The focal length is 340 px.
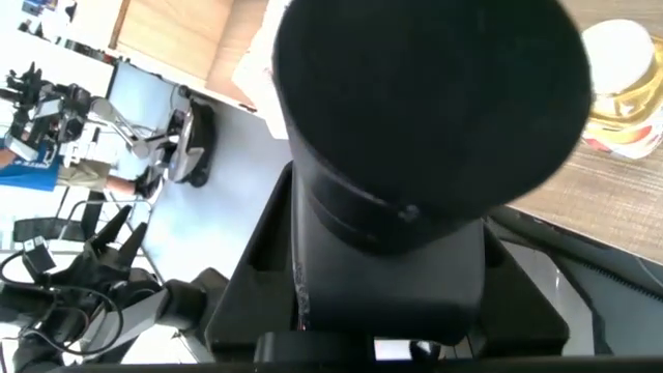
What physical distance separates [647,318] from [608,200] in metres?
0.739

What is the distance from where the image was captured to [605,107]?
0.212 m

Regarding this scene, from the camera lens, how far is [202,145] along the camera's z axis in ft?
8.135

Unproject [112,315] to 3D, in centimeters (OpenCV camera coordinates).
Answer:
(-34.3, 20.6, 52.7)

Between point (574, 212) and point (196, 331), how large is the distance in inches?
24.57

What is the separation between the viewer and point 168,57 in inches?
37.75

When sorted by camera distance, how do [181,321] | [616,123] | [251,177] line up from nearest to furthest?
[616,123] → [181,321] → [251,177]

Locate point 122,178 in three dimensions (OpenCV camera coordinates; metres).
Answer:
(-2.009, -0.059, 3.256)

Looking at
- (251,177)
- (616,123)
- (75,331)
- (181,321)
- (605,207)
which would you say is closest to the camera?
(616,123)

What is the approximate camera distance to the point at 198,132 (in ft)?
8.117

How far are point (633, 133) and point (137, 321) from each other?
2.185 feet

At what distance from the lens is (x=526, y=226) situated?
0.994 m

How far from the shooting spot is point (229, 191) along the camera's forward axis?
2244mm

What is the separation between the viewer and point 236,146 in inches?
90.62

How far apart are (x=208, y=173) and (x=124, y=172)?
153.9 cm

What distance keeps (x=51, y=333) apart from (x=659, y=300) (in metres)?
1.215

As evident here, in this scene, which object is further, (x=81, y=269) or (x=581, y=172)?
(x=81, y=269)

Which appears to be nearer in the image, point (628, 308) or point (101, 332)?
point (101, 332)

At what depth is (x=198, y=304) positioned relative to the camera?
0.633 m

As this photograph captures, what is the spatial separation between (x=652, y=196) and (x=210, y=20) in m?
1.057

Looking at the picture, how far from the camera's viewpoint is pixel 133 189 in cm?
327.0

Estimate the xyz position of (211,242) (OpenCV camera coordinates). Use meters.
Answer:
(-0.796, 0.390, 2.269)

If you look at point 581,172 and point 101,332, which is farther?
point 101,332
